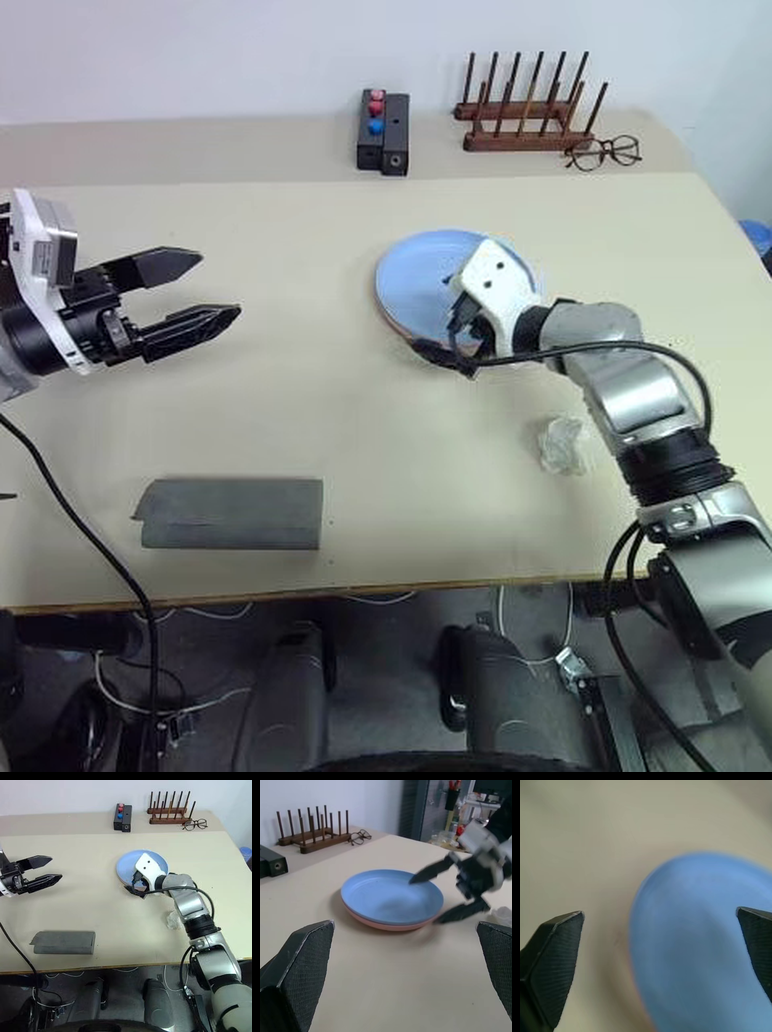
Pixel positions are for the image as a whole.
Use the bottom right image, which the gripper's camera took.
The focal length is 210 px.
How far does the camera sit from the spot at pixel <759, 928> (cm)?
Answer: 8.5
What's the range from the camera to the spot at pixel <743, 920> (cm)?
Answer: 9.8
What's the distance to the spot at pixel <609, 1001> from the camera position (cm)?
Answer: 12.8
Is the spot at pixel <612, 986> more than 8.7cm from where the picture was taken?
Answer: Yes.
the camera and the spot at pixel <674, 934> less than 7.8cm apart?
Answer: No.
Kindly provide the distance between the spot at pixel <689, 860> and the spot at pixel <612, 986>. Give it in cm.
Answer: 14.1
